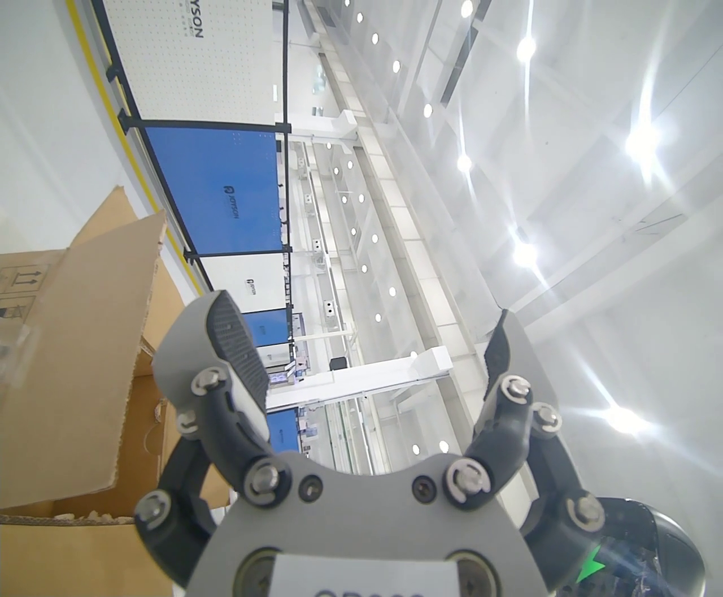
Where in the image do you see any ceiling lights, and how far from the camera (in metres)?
(525,255), 4.52 metres
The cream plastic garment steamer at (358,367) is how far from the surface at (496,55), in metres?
cream plastic garment steamer not visible
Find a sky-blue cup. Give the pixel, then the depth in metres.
sky-blue cup not found
